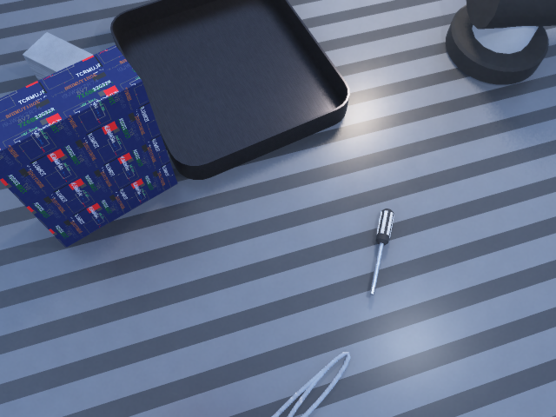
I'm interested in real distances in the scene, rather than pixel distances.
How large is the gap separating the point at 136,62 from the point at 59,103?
29.4cm

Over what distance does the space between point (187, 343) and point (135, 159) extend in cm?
20.7

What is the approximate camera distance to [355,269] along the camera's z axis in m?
0.592

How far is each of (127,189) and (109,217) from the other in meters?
0.048

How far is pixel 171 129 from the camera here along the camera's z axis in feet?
2.212

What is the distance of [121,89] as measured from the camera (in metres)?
0.463

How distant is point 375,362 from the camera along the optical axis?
1.789 ft

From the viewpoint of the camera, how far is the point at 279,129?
0.677 meters

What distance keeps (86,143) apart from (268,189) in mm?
231

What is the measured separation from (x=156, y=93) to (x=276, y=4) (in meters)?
0.239

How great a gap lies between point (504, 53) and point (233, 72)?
1.250ft

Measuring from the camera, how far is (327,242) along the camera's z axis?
60.7 cm

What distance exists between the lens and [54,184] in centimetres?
50.5

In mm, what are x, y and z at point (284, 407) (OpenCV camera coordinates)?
(7, 205, 520)

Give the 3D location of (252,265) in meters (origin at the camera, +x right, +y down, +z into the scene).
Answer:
(-0.030, 0.067, 0.594)

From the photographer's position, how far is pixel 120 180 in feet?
1.850

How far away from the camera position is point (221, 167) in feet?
2.093

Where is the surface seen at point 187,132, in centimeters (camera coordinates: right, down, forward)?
(-12.0, -10.0, 67.3)
